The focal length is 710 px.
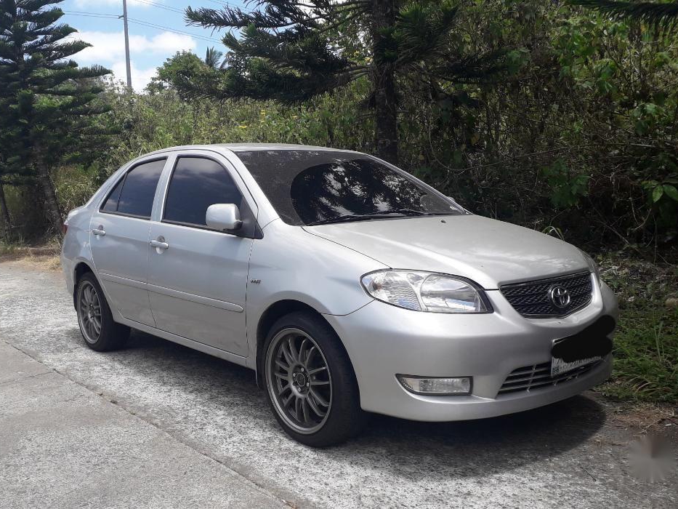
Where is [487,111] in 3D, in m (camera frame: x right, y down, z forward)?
(1.70, -1.63, 8.13)

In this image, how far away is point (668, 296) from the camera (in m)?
6.01

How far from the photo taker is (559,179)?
7.02m

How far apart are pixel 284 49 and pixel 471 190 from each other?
2626 millimetres

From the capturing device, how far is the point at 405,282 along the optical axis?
3.68m

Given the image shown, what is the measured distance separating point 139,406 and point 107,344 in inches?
60.4

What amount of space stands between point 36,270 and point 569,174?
882cm

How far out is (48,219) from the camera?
1589 cm

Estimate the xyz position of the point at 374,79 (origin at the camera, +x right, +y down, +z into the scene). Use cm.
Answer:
(39, -192, 782)

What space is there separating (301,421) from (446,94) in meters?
5.10

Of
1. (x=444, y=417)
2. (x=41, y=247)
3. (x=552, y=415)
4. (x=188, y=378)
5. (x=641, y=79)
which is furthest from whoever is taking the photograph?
(x=41, y=247)

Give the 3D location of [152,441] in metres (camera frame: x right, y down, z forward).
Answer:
(-1.08, 1.09, 4.13)

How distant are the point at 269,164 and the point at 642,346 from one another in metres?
2.97

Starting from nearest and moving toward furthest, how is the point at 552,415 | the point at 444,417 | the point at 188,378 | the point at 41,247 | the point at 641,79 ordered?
the point at 444,417
the point at 552,415
the point at 188,378
the point at 641,79
the point at 41,247

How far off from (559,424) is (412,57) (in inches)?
153

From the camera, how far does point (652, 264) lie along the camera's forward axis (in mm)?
6639

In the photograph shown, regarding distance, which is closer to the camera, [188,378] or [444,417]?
[444,417]

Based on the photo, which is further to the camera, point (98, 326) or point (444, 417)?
point (98, 326)

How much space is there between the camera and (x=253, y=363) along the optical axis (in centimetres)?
442

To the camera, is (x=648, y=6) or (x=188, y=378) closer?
(x=648, y=6)

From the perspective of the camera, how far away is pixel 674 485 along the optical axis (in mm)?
3457

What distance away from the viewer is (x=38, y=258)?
43.9 ft

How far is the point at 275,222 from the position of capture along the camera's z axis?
4.39 metres
